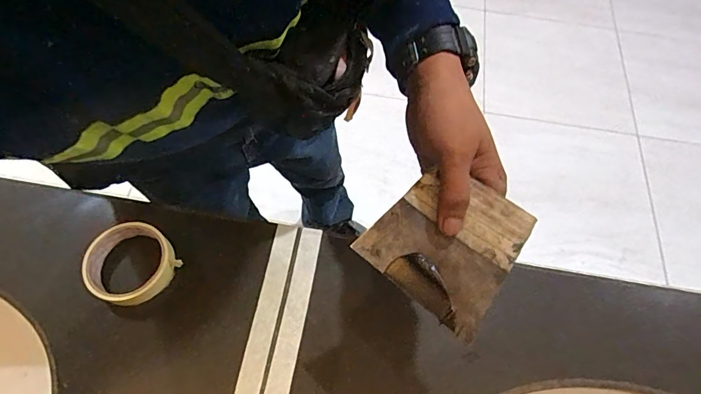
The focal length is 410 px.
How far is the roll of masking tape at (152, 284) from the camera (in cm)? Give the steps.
Endpoints: (95, 297), (161, 232)
Physical size ≈ 10.1 cm
Apparent size = √((161 − 95)² + (297 − 232)²) = 93 px
Depth = focal length × physical size ÷ apparent size = 410 × 10.1 ÷ 93 = 44.5 cm
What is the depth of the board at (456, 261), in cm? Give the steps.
Endpoints: (353, 241), (472, 341)
Physical size ≈ 11.7 cm
Apparent size = √((472 − 353)² + (341 − 241)²) = 155 px
Depth = focal length × physical size ÷ apparent size = 410 × 11.7 ÷ 155 = 30.9 cm
